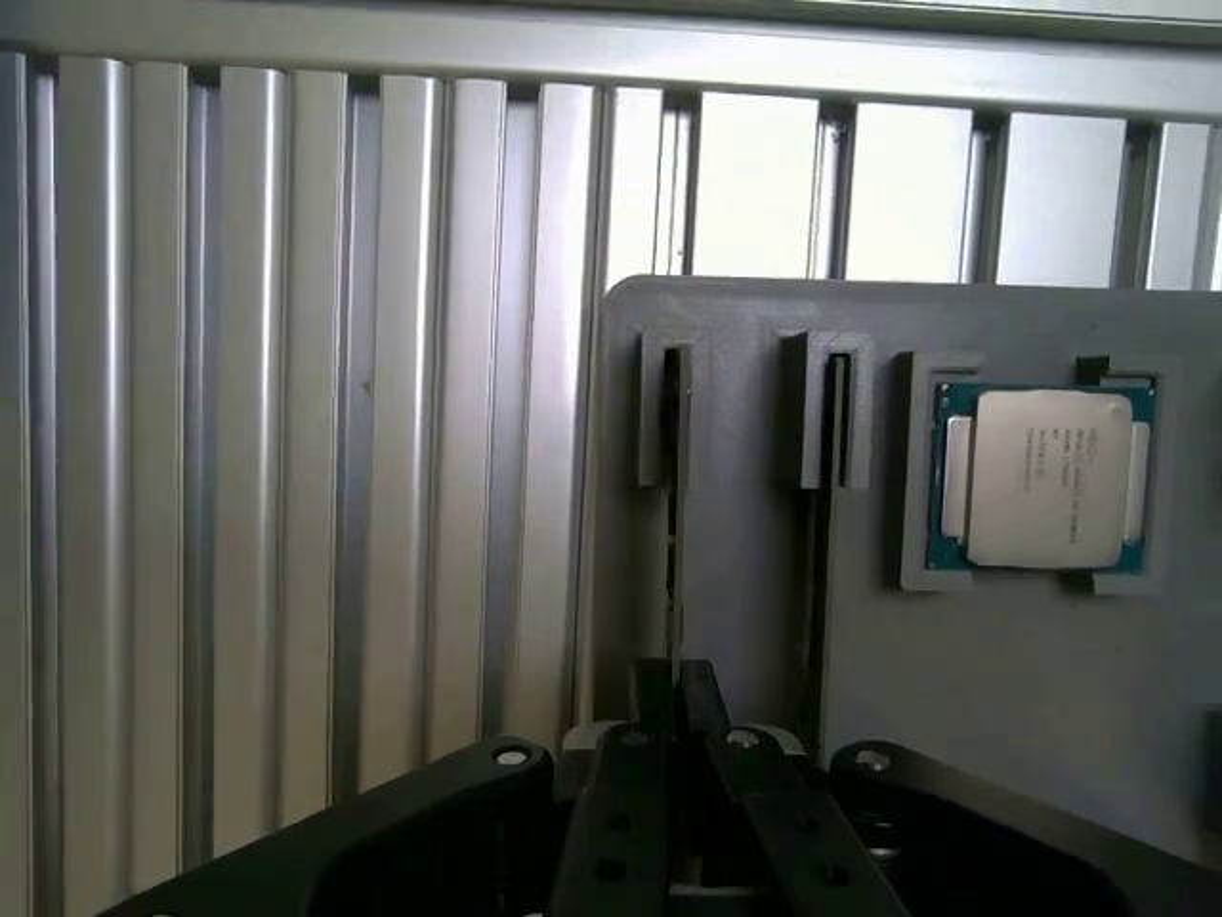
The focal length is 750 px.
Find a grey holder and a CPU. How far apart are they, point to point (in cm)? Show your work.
Grey holder: pixel (993, 709), depth ≈ 19.2 cm
CPU: pixel (1041, 480), depth ≈ 17.4 cm
Difference in the image plane ≈ 5.9 cm
Depth difference = 19.2 − 17.4 = 1.8 cm
Total distance = √(difference in the image plane² + depth difference²) = √(5.9² + 1.8²) = 6.2 cm
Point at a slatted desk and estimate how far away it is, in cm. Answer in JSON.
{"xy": [289, 497], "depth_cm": 19.6}
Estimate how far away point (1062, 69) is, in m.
0.190
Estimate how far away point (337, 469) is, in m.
0.196
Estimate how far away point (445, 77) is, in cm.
19.0
